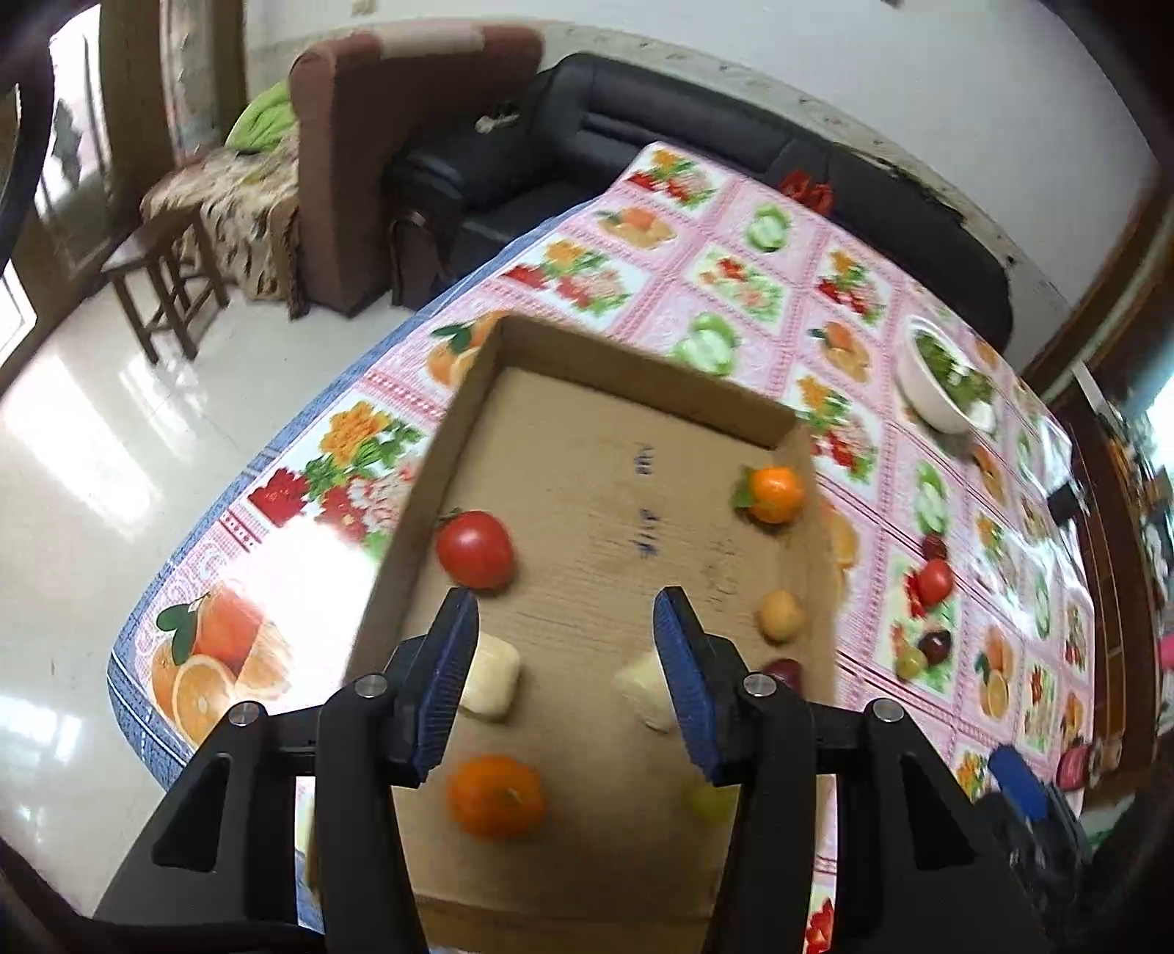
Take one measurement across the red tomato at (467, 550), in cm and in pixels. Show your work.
True span ≈ 3.2 cm
Endpoints: (436, 550), (513, 550)
Apparent span = 513 − 436 = 77 px
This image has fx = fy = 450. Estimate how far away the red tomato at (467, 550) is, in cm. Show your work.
Depth = focal length × true span ÷ apparent span = 450 × 3.2 ÷ 77 = 18.7 cm
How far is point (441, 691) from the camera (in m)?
0.080
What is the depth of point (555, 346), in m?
0.260
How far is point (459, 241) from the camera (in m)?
1.095
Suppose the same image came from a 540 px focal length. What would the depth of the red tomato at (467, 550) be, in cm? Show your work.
Depth = focal length × true span ÷ apparent span = 540 × 3.2 ÷ 77 = 22.4 cm
